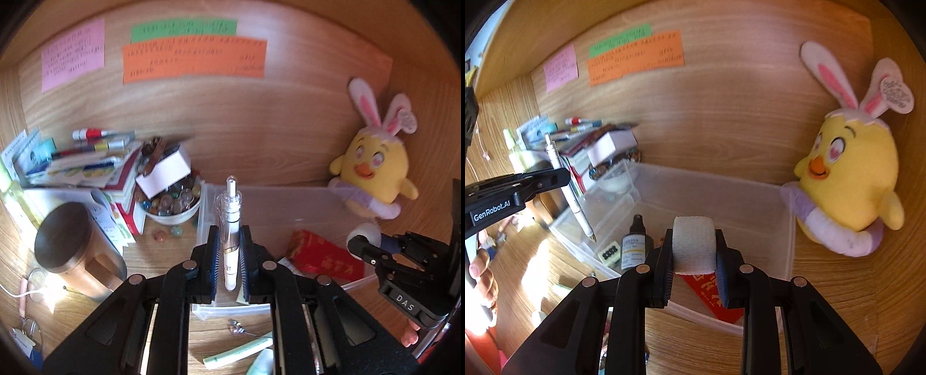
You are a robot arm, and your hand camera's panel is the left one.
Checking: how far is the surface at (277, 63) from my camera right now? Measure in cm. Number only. 21.5
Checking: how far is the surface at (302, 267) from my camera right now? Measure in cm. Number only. 20.3
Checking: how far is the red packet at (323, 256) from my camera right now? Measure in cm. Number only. 21.1
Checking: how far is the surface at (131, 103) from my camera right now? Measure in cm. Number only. 21.6
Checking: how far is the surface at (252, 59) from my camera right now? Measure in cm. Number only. 20.9
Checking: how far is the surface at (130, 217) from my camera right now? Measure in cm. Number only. 21.6
